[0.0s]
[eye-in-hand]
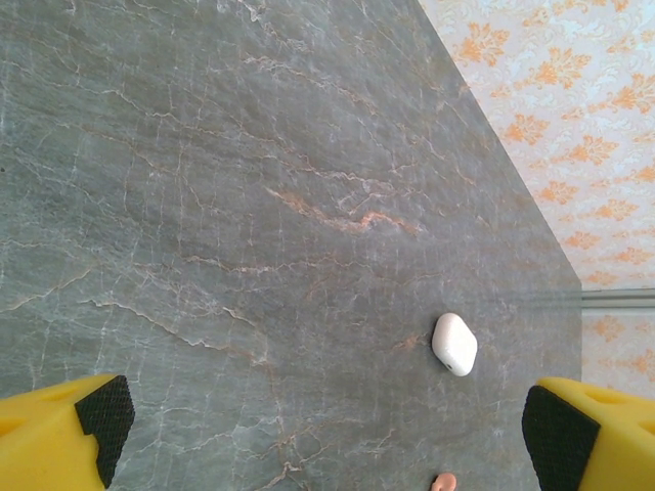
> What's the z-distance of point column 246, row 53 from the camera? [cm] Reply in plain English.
Estimated at 25.1 centimetres.
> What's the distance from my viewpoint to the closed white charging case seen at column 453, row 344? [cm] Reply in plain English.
Looks like 35.9 centimetres.
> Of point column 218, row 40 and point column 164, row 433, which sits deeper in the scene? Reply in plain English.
Point column 218, row 40 is farther.
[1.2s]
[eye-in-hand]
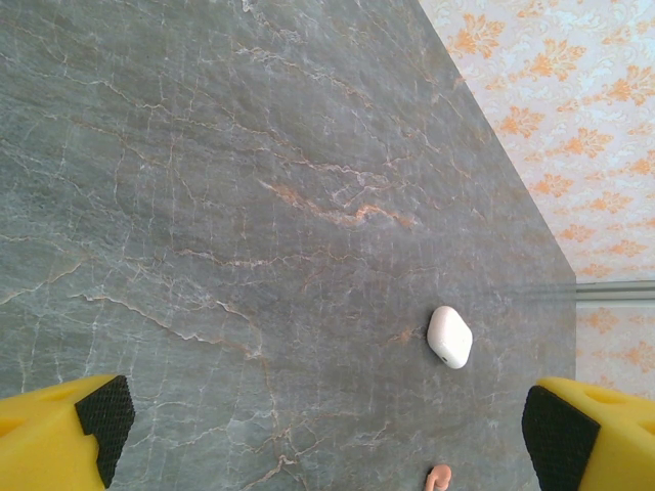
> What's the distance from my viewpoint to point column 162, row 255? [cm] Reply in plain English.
19.9 centimetres from the camera.
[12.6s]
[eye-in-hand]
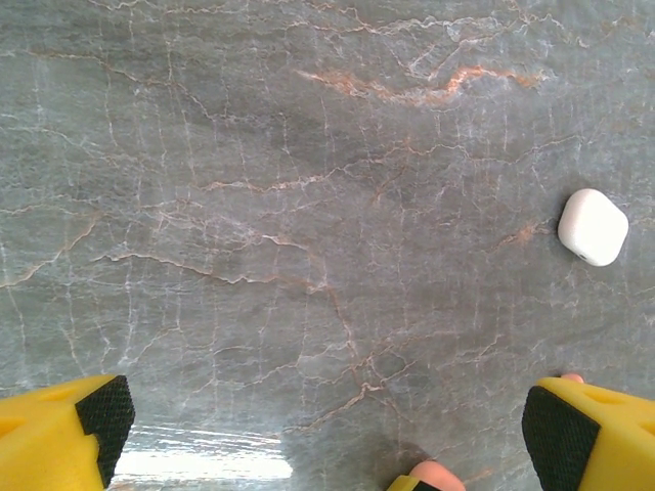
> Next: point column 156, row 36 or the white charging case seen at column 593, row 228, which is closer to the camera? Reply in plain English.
Looks like point column 156, row 36.
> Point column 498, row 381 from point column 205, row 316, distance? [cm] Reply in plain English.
roughly 20.8 centimetres
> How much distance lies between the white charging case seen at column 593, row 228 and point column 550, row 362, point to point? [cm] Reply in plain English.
10.4 centimetres or so.
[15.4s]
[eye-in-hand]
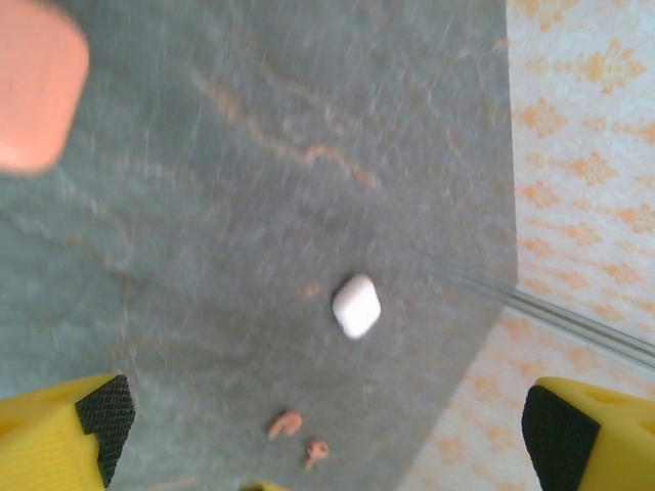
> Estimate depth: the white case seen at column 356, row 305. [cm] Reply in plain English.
34.9 centimetres or so.
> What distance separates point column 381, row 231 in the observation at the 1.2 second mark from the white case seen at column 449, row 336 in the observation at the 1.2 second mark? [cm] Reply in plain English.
It's about 11.7 centimetres.
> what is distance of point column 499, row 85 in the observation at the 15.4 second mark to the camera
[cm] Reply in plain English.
It's about 44.9 centimetres away.
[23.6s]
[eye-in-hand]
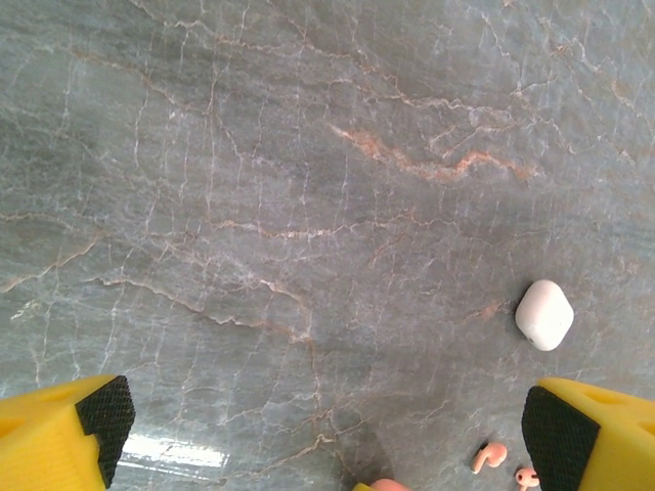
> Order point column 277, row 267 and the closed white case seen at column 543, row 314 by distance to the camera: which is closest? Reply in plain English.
Point column 277, row 267 sits closer.
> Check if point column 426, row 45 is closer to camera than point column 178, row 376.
No.
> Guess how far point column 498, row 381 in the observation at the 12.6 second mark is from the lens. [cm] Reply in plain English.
27.5 centimetres.
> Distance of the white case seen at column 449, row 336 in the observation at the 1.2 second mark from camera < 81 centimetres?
Yes.
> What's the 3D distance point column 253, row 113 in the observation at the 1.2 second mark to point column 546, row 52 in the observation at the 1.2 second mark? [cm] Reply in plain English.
They're about 38.0 centimetres apart.
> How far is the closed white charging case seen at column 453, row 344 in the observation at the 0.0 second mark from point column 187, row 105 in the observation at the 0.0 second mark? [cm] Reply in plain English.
approx 28.9 centimetres
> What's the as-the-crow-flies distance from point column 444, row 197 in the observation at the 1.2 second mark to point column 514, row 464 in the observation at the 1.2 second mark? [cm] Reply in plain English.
About 33.8 centimetres apart.
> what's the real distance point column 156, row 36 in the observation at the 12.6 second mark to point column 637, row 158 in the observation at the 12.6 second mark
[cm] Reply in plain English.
Best guess: 36.7 centimetres.
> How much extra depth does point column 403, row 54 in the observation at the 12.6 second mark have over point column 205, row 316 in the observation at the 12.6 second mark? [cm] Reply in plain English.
Roughly 3.5 centimetres.
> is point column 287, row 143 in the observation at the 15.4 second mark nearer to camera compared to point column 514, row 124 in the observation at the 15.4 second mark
Yes.
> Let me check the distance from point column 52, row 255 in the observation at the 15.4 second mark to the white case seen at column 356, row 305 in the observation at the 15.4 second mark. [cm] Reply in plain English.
It comes to 23.2 centimetres.
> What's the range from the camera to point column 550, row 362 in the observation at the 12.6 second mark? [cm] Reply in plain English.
It's 30.0 centimetres away.
